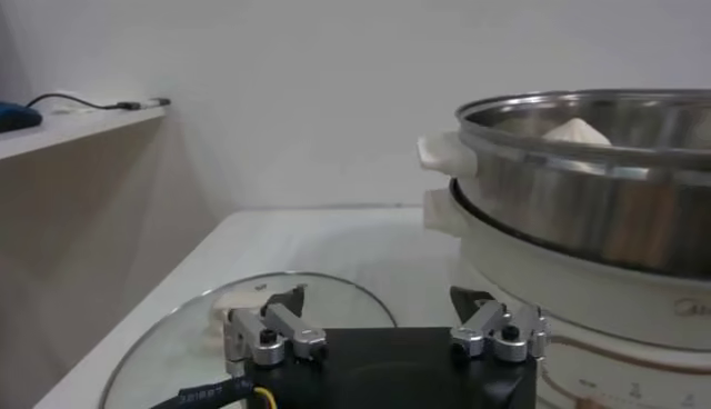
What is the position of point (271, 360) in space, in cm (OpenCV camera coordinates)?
(-3.6, 6.3, 15.1)

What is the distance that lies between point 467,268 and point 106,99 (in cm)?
71.8

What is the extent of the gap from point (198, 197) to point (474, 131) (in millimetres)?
615

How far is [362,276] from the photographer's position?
19.45 inches

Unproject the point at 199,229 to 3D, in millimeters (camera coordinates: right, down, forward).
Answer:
(-335, 45, 764)

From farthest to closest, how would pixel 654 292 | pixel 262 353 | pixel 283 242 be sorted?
pixel 283 242
pixel 654 292
pixel 262 353

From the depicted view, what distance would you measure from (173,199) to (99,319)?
1.368 feet

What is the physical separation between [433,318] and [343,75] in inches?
16.64

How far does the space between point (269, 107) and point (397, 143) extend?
9.41 inches

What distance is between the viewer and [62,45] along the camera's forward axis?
651 mm

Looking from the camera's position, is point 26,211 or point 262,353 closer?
point 262,353

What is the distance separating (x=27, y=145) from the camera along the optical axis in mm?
428

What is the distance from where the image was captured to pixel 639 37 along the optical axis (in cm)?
54.8

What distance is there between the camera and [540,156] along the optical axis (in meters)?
0.23

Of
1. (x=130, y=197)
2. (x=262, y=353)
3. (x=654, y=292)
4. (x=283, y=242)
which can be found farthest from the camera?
(x=130, y=197)

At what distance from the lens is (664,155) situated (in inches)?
7.54

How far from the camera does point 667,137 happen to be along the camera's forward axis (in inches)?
15.12

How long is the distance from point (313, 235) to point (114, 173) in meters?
0.45

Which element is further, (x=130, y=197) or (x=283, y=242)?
(x=130, y=197)

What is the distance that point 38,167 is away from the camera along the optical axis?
74.3 cm

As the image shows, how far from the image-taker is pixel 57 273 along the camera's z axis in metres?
0.84

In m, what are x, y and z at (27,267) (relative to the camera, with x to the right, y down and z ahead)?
(-0.776, 0.138, 0.845)

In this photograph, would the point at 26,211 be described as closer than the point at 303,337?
No
